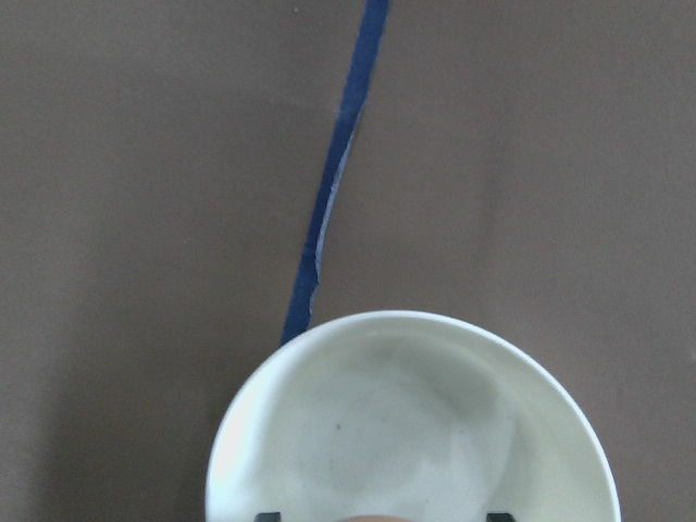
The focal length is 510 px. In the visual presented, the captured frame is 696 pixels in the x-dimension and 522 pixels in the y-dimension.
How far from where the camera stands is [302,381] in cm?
18.8

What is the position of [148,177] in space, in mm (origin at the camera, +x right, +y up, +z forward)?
(-85, 37, 215)

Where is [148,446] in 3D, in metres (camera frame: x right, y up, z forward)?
(-0.084, -0.076, 0.212)

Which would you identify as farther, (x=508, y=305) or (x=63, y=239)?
(x=63, y=239)

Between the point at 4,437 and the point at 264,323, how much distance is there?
0.427 ft

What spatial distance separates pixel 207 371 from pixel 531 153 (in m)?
0.15

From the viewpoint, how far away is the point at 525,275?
188mm

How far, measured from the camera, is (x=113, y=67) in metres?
0.22

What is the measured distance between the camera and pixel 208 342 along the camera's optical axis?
20.9cm

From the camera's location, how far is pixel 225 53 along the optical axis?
0.21 metres

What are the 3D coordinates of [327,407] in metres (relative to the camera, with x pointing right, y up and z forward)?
(-0.008, -0.054, 0.191)

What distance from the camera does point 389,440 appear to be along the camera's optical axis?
0.19 meters

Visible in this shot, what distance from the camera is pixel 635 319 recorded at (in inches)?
7.14

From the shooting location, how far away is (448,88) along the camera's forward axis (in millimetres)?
194

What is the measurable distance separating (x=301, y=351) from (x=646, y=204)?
13.5 cm

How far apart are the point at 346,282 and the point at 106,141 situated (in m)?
0.12

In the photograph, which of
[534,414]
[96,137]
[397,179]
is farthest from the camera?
[96,137]

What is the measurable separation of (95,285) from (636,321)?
21.6 centimetres

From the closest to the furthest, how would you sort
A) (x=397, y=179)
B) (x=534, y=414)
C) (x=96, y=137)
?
(x=534, y=414)
(x=397, y=179)
(x=96, y=137)

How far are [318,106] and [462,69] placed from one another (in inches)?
2.27

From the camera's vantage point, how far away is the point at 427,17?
19.6 centimetres

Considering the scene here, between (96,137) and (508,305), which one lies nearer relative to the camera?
(508,305)
